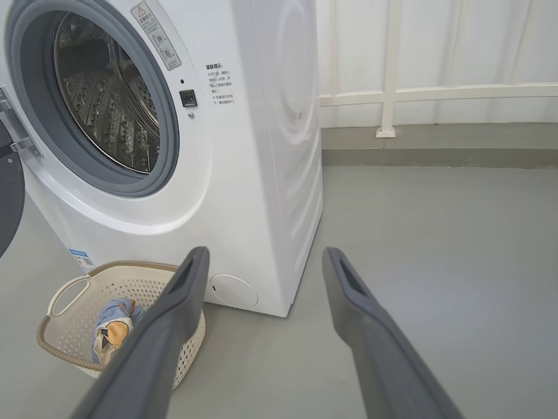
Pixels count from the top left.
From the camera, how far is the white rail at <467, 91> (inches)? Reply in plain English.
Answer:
The camera sees the white rail at <467, 91> at a depth of 39 inches.
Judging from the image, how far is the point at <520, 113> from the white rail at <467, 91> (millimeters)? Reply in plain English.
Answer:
A straight line from the point at <520, 113> to the white rail at <467, 91> would be 258 millimeters long.
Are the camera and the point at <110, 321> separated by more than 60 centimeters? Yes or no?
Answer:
No.
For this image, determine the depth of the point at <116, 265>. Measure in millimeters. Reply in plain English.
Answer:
In camera coordinates, the point at <116, 265> has a depth of 600 millimeters.
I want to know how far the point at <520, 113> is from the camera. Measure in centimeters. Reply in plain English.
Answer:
From the viewpoint of this photo, the point at <520, 113> is 106 centimeters away.
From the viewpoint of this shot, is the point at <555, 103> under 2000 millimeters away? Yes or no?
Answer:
Yes.
